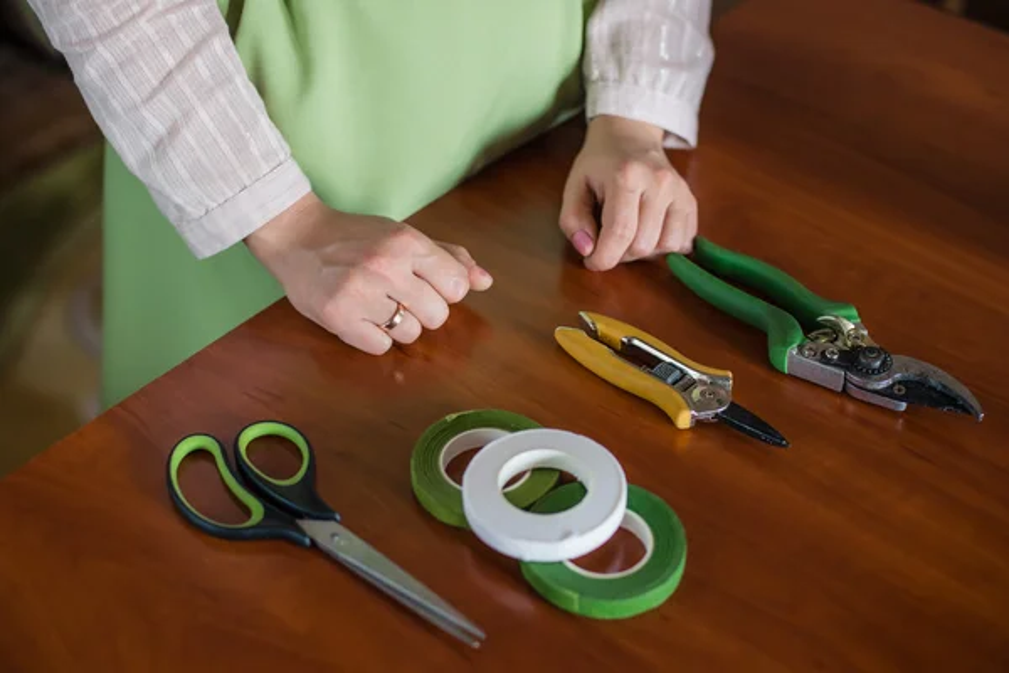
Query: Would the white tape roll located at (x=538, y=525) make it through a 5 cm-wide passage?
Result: no
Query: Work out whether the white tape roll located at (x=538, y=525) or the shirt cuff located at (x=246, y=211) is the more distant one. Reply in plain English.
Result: The shirt cuff lies farther out.
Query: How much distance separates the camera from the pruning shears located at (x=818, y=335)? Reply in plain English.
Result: It's about 104.0 cm away.
